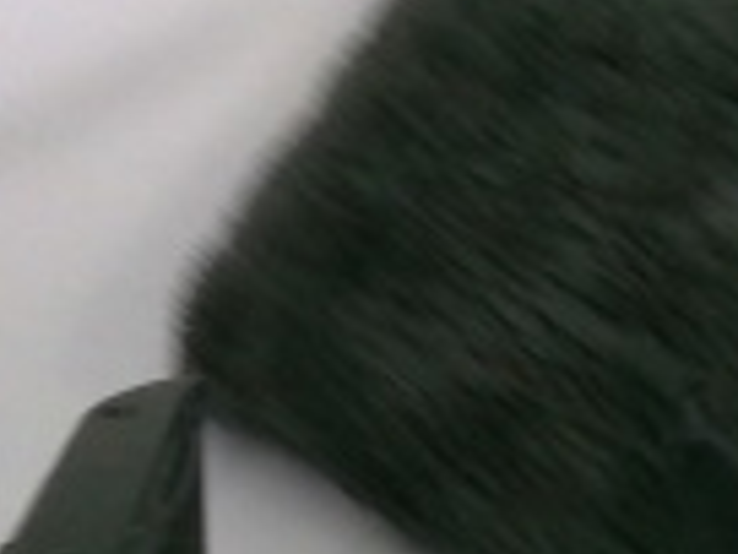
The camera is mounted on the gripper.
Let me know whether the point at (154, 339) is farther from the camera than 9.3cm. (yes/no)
yes

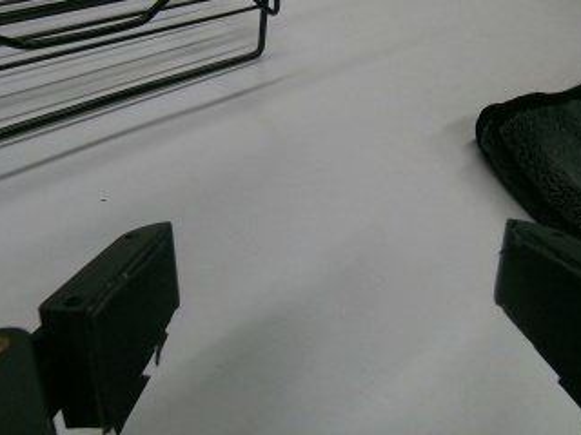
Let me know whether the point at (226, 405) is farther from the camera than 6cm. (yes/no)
yes

